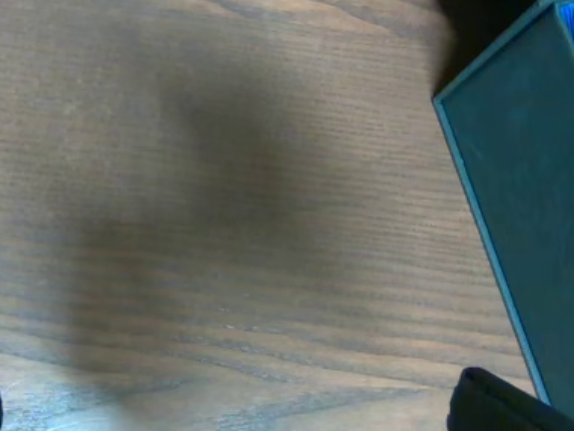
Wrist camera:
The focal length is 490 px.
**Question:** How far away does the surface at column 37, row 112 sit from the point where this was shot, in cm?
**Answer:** 21.5 centimeters

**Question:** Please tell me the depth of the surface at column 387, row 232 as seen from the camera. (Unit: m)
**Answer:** 0.245 meters

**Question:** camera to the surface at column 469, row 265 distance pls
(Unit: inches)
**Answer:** 9.9 inches

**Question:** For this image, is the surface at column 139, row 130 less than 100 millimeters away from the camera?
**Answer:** no

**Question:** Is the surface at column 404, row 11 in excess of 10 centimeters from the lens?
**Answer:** yes

